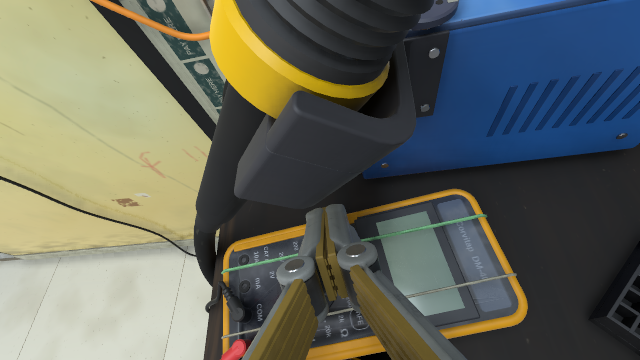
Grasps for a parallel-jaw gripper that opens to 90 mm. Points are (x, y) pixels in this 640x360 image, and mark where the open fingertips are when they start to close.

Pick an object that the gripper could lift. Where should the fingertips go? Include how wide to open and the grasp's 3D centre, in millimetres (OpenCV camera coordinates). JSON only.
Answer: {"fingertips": [[218, 321], [252, 283]], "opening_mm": 32, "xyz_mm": [-56, 82, 192]}

